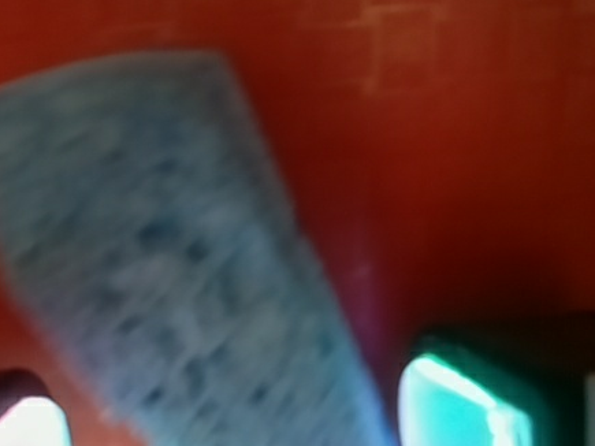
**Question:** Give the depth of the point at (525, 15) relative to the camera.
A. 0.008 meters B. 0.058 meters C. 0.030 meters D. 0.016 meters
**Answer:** B.

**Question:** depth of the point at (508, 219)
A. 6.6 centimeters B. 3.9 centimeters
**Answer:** A.

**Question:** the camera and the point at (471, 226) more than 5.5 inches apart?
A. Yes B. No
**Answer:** B.

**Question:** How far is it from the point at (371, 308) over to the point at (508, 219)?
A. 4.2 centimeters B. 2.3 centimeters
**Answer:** B.

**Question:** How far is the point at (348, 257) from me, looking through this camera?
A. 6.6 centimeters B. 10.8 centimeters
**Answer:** A.

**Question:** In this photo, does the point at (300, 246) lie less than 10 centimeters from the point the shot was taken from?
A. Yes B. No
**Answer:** A.

